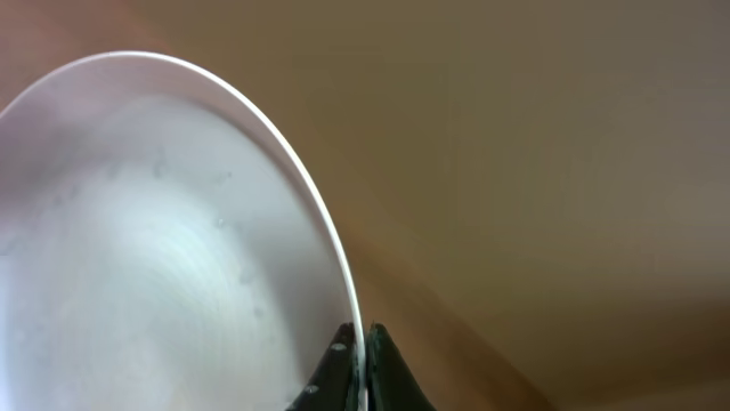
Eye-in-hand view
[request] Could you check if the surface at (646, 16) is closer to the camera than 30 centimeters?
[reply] nope
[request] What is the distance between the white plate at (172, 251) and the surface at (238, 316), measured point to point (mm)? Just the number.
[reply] 30
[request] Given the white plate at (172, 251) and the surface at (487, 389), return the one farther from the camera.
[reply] surface at (487, 389)
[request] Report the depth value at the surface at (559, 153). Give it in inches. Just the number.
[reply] 21.3
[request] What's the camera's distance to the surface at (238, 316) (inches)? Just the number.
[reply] 4.4
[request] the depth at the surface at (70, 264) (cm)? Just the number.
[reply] 12.9
